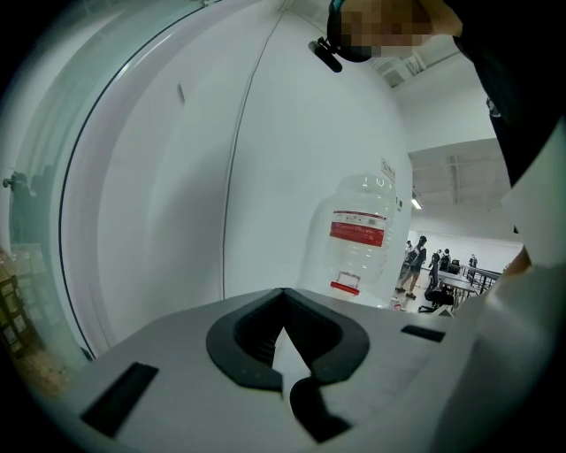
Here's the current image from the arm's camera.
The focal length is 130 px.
**Question:** dist the white wall at [168, 186] to the spot at pixel [358, 290], in centimetres? A rough figure will do. Answer in JSON.
**Answer:** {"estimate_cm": 70}

**Question:** What's the depth of the spot at pixel [216, 268] in this frame, in centimetres? A rough figure will do. Answer in JSON.
**Answer:** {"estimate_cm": 40}

**Question:** How far does the spot at pixel [373, 256] lie from the point of view of this shot, in centimetres? A rough figure will do. Answer in JSON.
**Answer:** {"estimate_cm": 41}

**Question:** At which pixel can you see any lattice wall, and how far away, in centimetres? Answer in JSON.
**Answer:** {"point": null, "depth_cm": null}

